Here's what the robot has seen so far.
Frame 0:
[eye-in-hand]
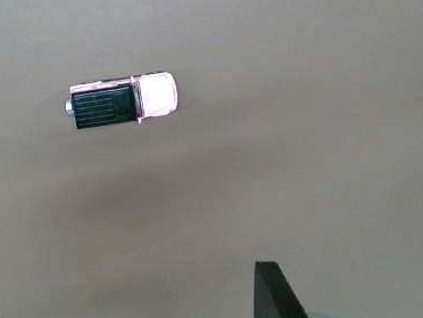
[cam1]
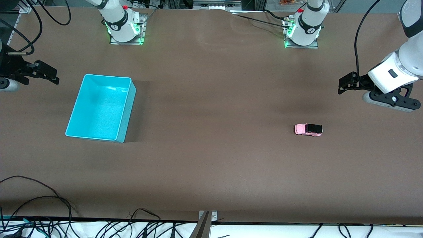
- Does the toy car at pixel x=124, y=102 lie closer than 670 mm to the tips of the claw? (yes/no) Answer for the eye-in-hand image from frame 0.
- yes
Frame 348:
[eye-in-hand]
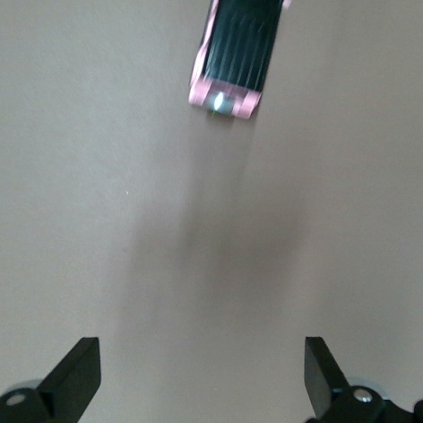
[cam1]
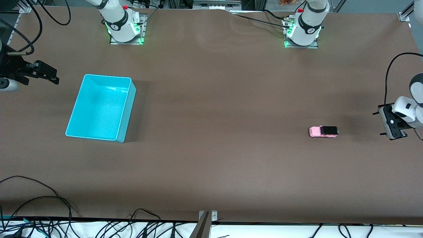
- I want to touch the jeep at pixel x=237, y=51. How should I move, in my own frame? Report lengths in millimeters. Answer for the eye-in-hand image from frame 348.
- right by 20 mm; up by 175 mm; forward by 115 mm
